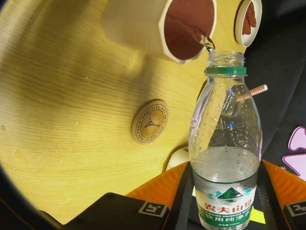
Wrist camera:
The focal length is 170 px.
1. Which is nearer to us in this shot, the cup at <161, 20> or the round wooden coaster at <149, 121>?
The cup
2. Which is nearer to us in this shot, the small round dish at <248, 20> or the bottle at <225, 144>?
The bottle
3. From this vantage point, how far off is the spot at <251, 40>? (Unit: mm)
511mm
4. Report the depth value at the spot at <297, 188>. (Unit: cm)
7.1cm
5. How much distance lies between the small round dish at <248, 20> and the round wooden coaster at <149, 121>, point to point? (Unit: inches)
20.0in
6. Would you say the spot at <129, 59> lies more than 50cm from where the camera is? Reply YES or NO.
NO
